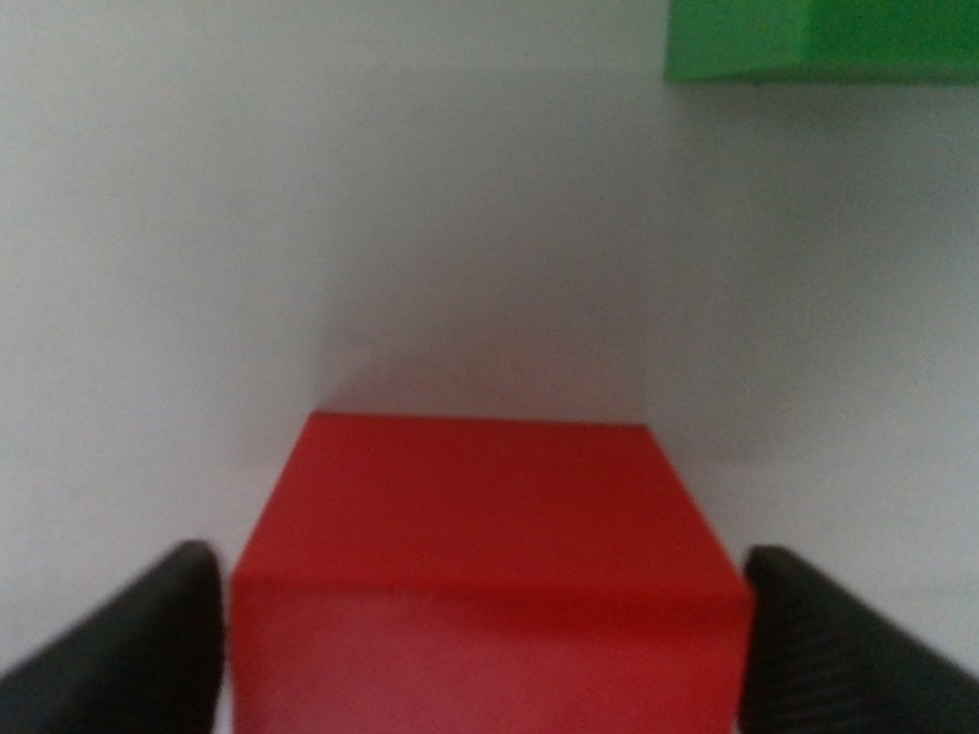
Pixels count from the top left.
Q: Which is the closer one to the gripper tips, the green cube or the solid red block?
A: the solid red block
